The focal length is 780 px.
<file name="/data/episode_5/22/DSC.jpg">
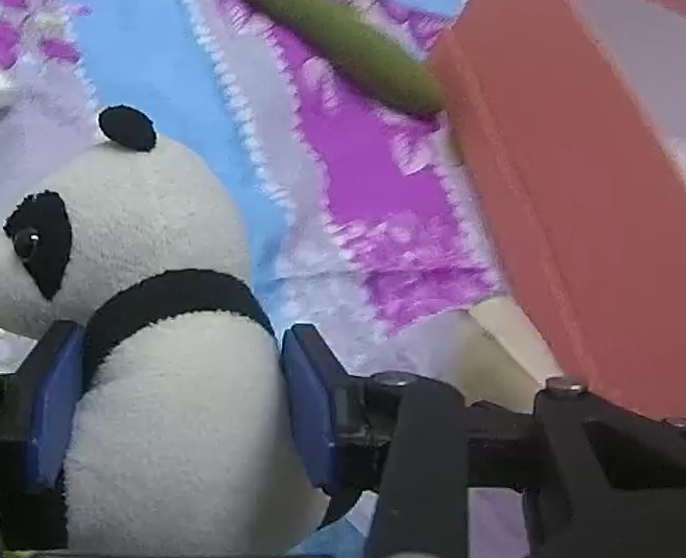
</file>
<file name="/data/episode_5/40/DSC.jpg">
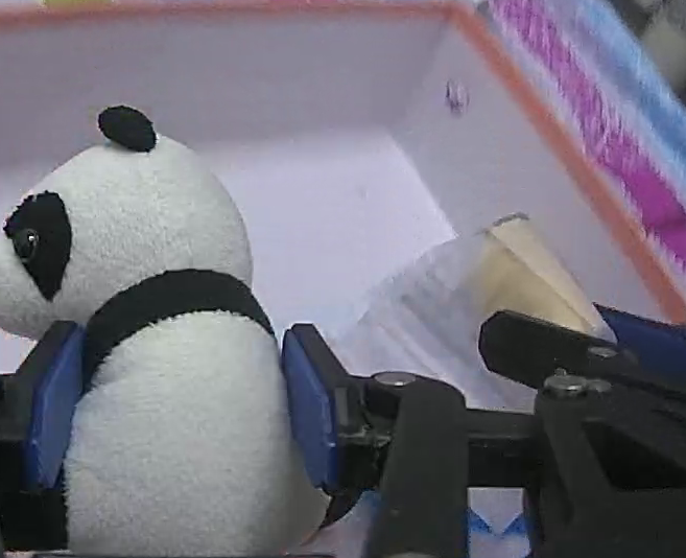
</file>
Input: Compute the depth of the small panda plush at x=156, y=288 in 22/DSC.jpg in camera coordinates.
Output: 14.6 centimeters
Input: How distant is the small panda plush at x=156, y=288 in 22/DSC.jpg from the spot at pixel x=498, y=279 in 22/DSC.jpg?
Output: 28.6 centimeters
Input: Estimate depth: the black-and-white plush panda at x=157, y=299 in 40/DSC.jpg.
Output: 14.3 centimeters
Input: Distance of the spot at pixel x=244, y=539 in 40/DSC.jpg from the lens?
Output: 12.5 centimeters
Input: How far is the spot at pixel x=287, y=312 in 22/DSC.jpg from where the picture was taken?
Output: 33.1 centimeters
